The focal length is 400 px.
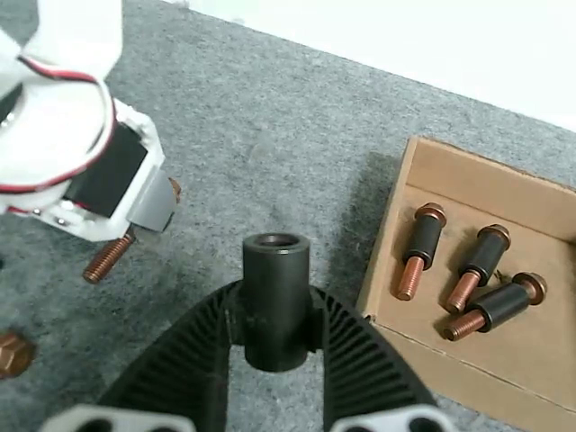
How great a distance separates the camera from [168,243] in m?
0.23

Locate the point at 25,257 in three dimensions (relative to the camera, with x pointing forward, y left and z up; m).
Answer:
(0.207, 0.139, -0.021)

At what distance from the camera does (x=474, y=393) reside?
0.607 ft

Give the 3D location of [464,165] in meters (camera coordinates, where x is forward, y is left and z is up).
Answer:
(0.275, -0.112, 0.035)

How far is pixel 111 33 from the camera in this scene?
0.450ft

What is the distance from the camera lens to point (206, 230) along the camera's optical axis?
0.24m

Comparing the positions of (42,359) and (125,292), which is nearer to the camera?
(42,359)

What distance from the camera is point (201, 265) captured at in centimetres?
22.3

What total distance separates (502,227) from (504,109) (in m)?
0.20

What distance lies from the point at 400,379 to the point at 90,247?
189 millimetres

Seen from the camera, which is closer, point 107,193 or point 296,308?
point 296,308

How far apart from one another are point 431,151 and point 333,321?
200 mm

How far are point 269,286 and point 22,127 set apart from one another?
0.282ft

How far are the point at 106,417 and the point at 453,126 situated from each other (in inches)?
14.46

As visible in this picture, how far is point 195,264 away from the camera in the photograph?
8.75 inches

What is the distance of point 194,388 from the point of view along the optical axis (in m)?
0.08

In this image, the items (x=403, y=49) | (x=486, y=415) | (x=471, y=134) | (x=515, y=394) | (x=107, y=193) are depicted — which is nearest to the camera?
(x=107, y=193)

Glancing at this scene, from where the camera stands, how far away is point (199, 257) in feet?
0.74

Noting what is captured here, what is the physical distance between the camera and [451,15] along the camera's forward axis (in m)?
0.37

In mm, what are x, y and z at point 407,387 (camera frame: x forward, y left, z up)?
(84, -22, -35)

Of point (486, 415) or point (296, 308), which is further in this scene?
point (486, 415)

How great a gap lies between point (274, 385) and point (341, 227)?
110 mm

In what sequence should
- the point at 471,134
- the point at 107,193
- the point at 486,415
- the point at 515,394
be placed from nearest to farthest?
the point at 107,193 < the point at 515,394 < the point at 486,415 < the point at 471,134
